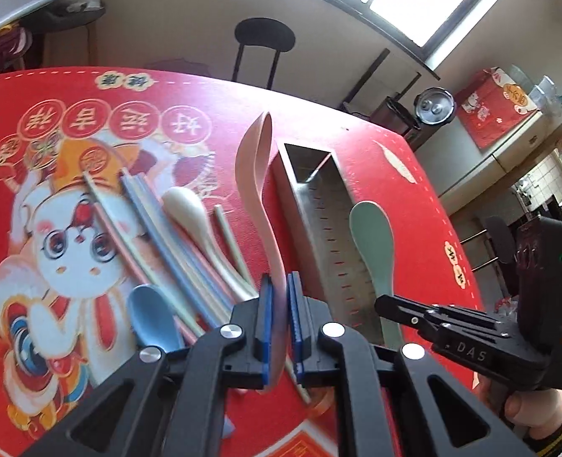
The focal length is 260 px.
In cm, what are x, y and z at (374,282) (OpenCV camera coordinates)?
(8.0, 4.7, 20.8)

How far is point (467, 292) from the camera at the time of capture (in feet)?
1.510

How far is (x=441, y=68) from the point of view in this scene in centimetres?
124.7

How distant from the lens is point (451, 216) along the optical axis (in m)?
1.977

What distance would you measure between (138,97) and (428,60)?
1841 millimetres

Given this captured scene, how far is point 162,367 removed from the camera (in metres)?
0.061

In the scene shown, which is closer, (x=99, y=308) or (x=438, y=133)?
(x=99, y=308)

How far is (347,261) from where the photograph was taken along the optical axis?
33.0 centimetres

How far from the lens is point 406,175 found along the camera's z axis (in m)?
0.559

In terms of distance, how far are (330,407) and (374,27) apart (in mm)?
1471

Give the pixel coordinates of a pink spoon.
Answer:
(256, 184)

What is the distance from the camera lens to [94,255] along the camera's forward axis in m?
0.192

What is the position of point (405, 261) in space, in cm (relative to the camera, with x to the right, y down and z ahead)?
(20.7, 5.6, 39.4)

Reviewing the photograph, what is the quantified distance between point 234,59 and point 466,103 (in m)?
1.611

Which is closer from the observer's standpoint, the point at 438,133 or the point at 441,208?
the point at 441,208

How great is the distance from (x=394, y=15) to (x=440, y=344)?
1.700m

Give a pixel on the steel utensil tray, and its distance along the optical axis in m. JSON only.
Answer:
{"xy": [320, 209], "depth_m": 0.356}

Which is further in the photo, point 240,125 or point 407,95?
point 407,95

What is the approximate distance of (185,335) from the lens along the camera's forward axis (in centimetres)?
20.0
